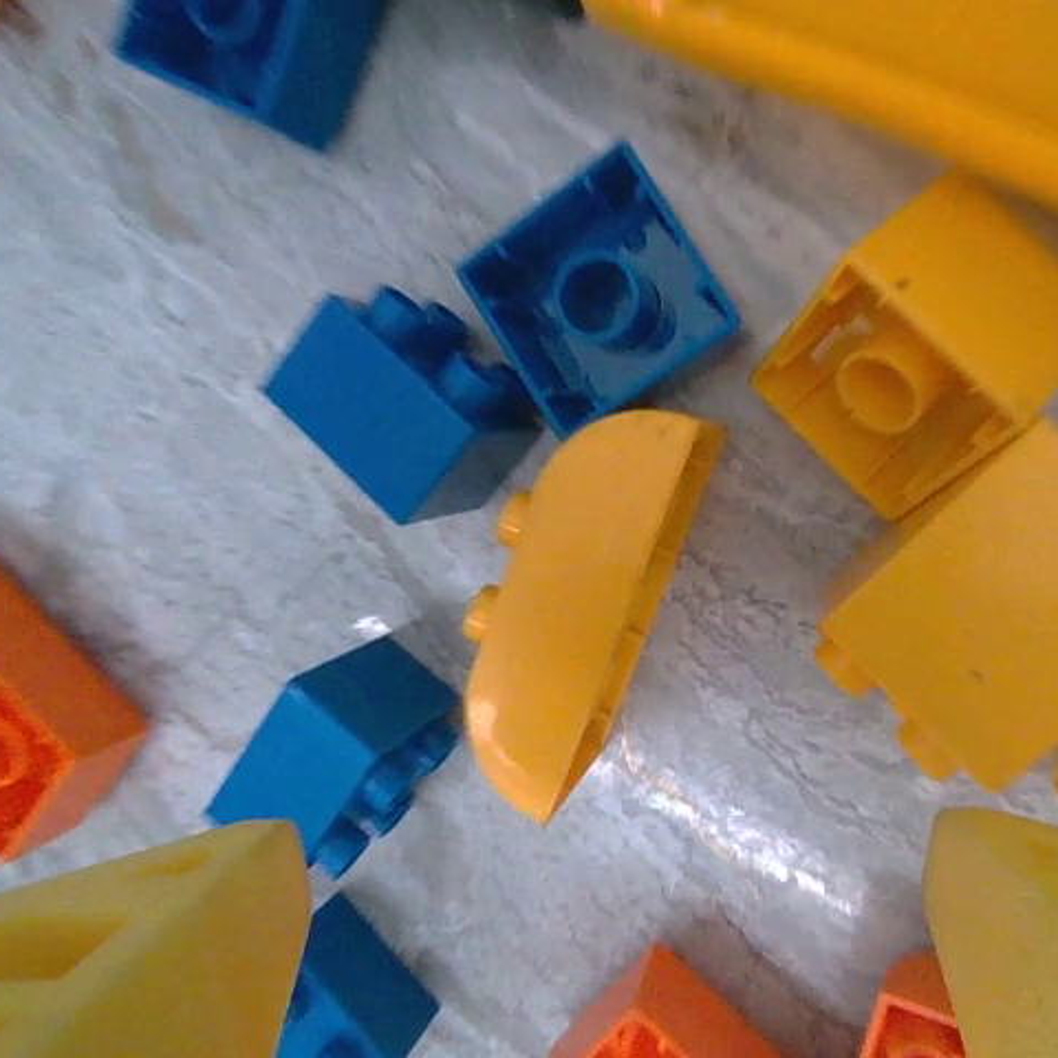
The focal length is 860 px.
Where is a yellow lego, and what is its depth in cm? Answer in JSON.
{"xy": [596, 538], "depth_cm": 12.1}
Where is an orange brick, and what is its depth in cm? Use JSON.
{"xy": [18, 732], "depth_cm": 16.6}
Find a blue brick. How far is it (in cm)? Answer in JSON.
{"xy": [596, 292], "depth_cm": 13.1}
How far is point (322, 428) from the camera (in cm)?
13.0
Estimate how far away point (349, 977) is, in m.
0.16
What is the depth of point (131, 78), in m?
0.17
